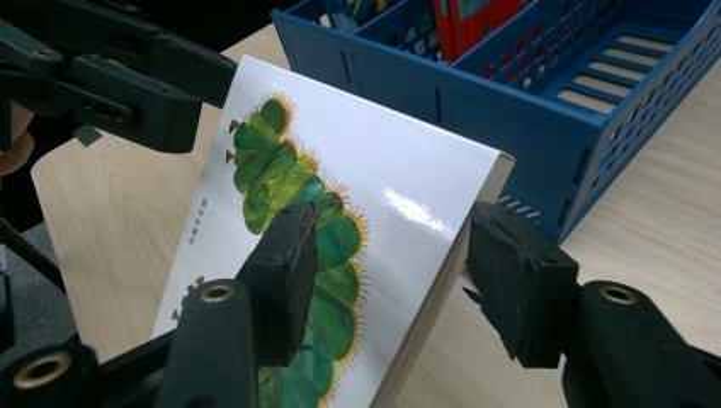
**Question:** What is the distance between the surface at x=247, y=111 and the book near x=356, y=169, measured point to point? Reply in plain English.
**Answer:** ~76 mm

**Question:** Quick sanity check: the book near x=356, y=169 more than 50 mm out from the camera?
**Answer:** yes

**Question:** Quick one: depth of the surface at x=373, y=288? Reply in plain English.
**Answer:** The camera is 104 mm from the surface at x=373, y=288.

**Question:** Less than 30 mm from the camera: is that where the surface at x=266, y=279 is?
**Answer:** no

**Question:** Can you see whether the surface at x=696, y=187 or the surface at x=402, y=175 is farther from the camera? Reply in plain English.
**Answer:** The surface at x=696, y=187 is deeper.

